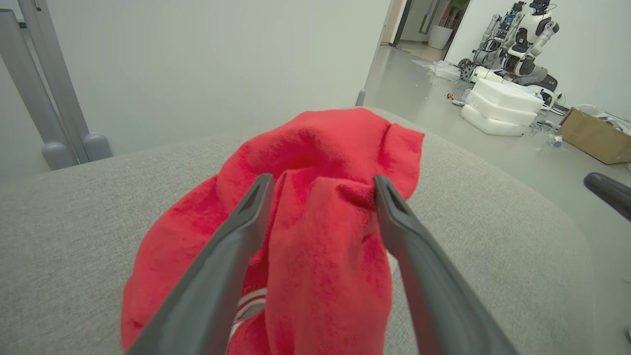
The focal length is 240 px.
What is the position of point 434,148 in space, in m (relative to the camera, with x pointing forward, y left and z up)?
(0.434, -0.216, 0.040)

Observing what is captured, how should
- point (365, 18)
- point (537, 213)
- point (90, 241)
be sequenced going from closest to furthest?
point (90, 241) < point (537, 213) < point (365, 18)

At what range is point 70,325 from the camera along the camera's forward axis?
130mm

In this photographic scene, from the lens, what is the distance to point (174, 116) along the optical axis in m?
0.570

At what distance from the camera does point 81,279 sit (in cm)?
15.1

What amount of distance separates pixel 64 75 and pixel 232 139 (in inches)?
13.90

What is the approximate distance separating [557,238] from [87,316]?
0.487 metres

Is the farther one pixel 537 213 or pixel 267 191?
pixel 537 213

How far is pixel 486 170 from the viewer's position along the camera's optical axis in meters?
0.416

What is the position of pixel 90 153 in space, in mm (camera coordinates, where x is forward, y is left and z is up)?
(480, 463, 36)

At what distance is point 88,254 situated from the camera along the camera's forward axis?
0.540 ft

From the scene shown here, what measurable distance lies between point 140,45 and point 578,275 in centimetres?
75.9

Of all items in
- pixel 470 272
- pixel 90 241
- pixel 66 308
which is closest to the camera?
pixel 66 308

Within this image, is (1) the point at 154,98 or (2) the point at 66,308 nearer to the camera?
(2) the point at 66,308

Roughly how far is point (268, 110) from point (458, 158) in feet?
1.812

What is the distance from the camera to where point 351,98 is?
1.046 metres

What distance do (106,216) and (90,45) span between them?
1.305 ft

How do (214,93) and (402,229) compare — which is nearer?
(402,229)

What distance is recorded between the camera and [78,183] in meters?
0.220

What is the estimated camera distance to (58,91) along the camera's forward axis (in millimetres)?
403

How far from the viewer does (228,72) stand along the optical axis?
1.985ft

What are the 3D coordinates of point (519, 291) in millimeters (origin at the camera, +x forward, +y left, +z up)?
(224, -199, -118)

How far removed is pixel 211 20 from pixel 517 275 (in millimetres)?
672
